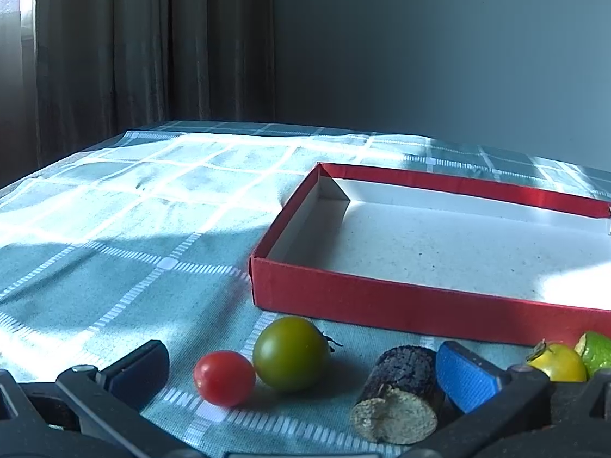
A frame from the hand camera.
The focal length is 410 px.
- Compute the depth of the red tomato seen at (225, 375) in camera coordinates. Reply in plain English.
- Looks like 16.4 cm.
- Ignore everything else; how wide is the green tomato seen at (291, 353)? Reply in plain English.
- 3.4 cm, roughly.
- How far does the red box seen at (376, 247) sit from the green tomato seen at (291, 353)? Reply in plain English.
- About 15.0 cm apart.
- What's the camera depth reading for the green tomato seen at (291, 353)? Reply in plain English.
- The depth is 17.2 cm.
